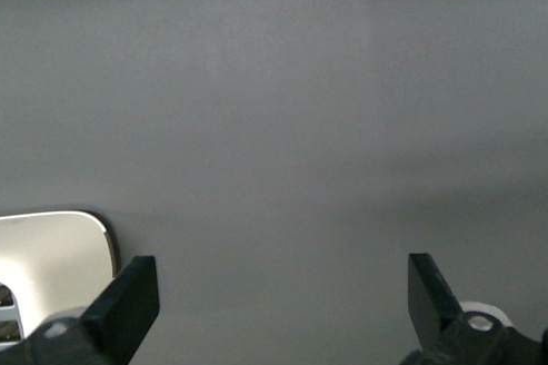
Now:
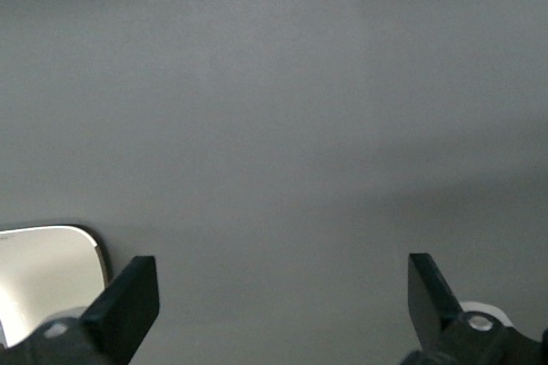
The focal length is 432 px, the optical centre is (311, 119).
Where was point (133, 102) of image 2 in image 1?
[145, 92]
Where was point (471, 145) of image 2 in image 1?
[473, 140]
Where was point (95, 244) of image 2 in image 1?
[104, 229]
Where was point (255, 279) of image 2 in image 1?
[259, 267]
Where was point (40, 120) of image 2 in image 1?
[53, 108]
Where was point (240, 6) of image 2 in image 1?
[251, 0]
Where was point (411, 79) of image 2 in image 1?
[416, 75]
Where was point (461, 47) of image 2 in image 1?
[465, 44]
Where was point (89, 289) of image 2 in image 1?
[100, 271]
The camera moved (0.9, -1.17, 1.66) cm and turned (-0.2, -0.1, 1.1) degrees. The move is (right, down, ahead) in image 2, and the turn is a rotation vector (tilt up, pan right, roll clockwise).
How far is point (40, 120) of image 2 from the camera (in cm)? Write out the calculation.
In image 1: (53, 108)
Lens distortion: small
Corrected for the turn = (53, 108) rotated by (0.2, 0.1, -1.1) degrees = (54, 111)
Disparity in x = 54 - 40 = 14 px
Pixels from centre = 54 - 311 = -257 px
Depth = (focal length * move right - pixels from centre * move ahead) / disparity = (432 * 0.9 - (-257) * 1.66) / 14 = (388.8 - (-426.62)) / 14 = 815.42 / 14 = 58.2 cm
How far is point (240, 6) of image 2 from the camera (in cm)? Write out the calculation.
In image 1: (251, 0)
Lens distortion: small
Corrected for the turn = (251, 0) rotated by (0.2, 0.1, -1.1) degrees = (249, 0)
Disparity in x = 249 - 240 = 9 px, too small to triangulate
Depth by eye: about 55.4 cm
